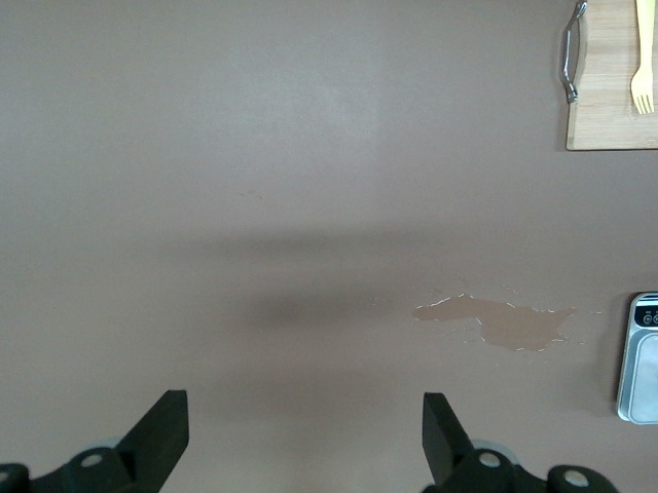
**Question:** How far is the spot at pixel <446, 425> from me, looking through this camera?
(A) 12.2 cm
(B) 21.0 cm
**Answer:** A

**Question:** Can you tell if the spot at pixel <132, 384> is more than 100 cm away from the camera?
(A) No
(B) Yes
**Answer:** A

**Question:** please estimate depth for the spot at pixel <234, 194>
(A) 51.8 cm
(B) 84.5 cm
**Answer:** A

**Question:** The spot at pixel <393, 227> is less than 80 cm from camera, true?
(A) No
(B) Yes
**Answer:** B

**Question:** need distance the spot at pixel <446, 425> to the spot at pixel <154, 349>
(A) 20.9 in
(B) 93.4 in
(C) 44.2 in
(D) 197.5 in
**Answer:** A

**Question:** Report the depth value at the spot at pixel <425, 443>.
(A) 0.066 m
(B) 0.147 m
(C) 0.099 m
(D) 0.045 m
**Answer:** B

